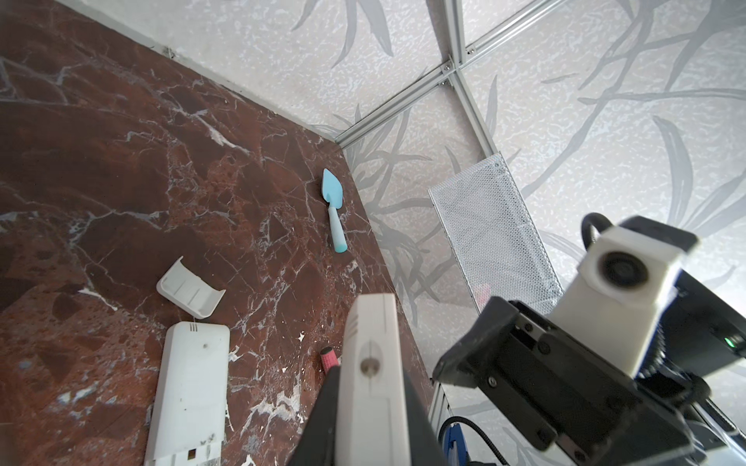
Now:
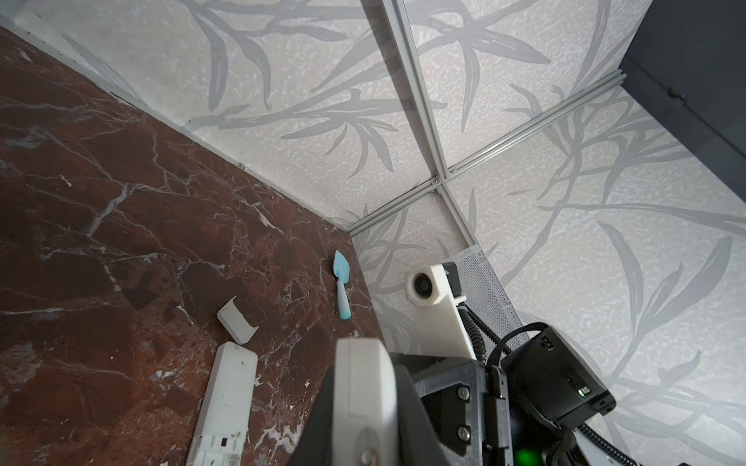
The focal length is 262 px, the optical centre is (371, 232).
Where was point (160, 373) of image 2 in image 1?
[66, 396]
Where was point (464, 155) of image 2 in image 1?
[489, 25]
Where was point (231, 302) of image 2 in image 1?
[178, 264]
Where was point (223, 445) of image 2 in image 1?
[191, 458]
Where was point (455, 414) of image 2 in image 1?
moved
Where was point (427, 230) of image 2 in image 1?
[434, 137]
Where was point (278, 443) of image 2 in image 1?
[271, 415]
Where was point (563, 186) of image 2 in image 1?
[617, 68]
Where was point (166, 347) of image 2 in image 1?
[71, 357]
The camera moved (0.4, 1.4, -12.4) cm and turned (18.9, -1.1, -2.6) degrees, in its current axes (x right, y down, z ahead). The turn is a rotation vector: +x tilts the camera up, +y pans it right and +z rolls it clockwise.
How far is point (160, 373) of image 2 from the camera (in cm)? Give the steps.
Match in image 1: (66, 396)
Lens distortion: small, but non-square pixels can throw off triangulation
Depth by eye ≈ 26.1 cm
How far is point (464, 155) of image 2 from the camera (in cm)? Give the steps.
Match in image 1: (489, 25)
Lens distortion: small, but non-square pixels can throw off triangulation
Depth by eye ≈ 86.3 cm
